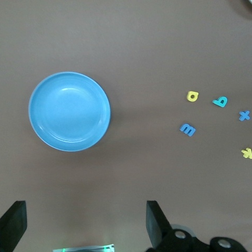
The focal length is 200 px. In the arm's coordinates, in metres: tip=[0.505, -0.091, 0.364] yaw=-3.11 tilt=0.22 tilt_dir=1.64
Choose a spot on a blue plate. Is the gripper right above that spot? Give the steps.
Blue plate: pixel (70, 111)
Going straight down, the gripper lands at: (93, 109)
Error right in the picture ≈ -0.060 m
Error up in the picture ≈ -0.004 m
Picture right, in the arm's axes = (cos(yaw), sin(yaw)) = (cos(-3.11), sin(-3.11)) = (-1.000, -0.032)
Picture up, in the arm's axes = (-sin(yaw), cos(yaw)) = (0.032, -1.000)
Move = error right × picture right + error up × picture up = -0.060 × (-1.000, -0.032) + (-0.004) × (0.032, -1.000) = (0.060, 0.006) m
Target = tip + move = (0.505, -0.091) + (0.060, 0.006) = (0.565, -0.085) m
Length of the move = √(0.060² + 0.006²) = 0.060 m
Lined up (within 0.02 m)? 0.060 ≥ 0.02, so no
